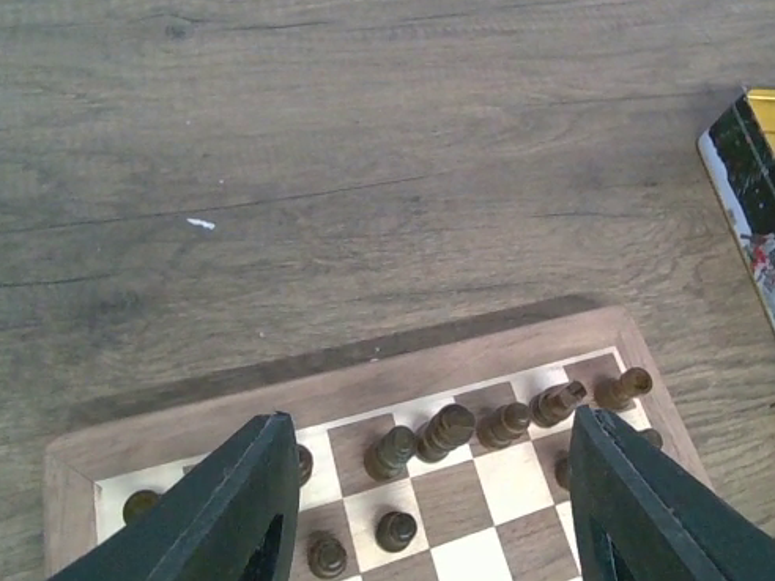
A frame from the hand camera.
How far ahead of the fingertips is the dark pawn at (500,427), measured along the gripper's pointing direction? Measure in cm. 13.4cm.
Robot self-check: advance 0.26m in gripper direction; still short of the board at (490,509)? No.
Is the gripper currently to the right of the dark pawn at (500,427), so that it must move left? No.
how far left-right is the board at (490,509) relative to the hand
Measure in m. 0.026m to the right.
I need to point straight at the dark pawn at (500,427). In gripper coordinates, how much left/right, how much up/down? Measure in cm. 2.9cm to the right; 12.1cm down.
